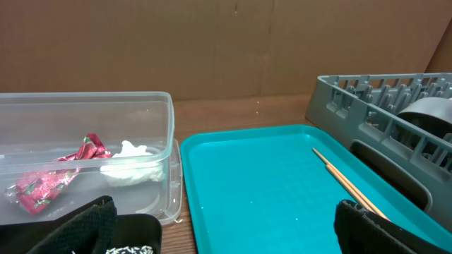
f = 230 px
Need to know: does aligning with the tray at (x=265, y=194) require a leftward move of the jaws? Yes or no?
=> no
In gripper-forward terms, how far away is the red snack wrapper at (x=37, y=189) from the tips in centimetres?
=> 12.1 cm
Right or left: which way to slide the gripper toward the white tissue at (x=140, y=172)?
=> left
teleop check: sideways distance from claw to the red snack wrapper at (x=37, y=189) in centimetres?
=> left 20.5 cm
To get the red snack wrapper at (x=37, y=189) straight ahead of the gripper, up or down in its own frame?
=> down
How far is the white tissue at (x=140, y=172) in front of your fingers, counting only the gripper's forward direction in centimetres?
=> 12.3 cm
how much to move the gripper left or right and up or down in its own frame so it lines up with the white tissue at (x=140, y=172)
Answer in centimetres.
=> left 9.0 cm, down 7.5 cm
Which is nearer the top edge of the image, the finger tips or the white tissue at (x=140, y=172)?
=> the white tissue at (x=140, y=172)
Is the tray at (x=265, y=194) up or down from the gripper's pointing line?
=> down
